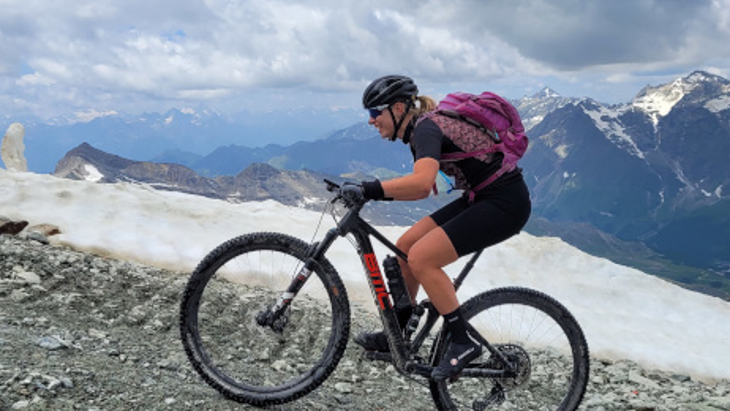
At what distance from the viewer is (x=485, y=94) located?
6222mm

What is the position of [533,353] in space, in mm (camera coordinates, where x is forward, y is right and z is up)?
(6509, 1808, -1582)

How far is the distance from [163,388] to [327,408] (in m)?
1.73

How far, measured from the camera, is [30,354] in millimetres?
6502

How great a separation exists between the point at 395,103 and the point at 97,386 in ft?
13.5

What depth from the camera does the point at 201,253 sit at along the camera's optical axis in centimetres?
1312

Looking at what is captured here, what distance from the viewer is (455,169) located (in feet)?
20.7

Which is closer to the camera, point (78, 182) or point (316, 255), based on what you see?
point (316, 255)

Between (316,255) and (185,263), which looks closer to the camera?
(316,255)

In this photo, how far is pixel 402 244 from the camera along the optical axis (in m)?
6.45

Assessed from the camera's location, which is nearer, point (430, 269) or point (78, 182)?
point (430, 269)

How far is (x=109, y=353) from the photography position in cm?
720

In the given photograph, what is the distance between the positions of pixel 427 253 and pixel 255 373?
7.87 ft

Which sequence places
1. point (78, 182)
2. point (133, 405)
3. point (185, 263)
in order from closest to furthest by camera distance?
point (133, 405), point (185, 263), point (78, 182)

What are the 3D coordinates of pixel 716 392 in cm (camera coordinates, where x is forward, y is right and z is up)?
(985, 572, -304)

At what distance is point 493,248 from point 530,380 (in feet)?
38.1

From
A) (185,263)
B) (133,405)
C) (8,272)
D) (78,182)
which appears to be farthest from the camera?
(78,182)

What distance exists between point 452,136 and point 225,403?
11.5 ft

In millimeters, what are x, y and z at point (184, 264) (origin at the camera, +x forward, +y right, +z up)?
(12559, -3715, -1218)

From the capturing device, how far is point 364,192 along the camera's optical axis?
5.83 meters

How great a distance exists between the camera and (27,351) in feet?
21.6

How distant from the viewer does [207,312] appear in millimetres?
6499

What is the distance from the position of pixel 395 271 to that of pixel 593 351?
23.7ft
